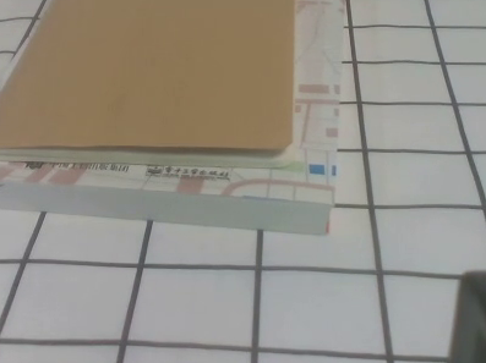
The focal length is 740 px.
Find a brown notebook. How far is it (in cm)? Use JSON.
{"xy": [158, 51], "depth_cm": 37.6}
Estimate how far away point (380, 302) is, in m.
0.284
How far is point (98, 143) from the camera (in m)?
0.324
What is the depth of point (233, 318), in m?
0.281
